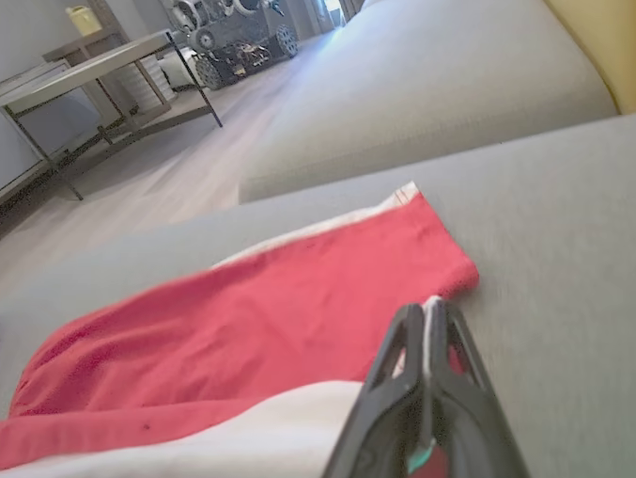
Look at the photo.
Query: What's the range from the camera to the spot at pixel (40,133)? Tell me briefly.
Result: In this image, the depth of the spot at pixel (40,133) is roughly 2.694 m.
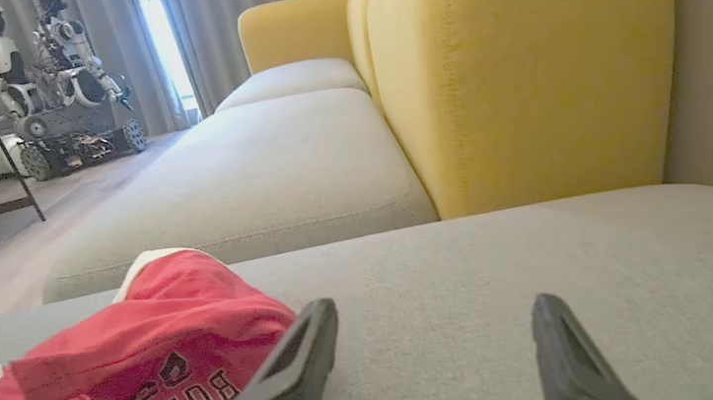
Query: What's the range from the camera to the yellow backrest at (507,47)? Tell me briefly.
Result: In this image, the depth of the yellow backrest at (507,47) is roughly 0.565 m.
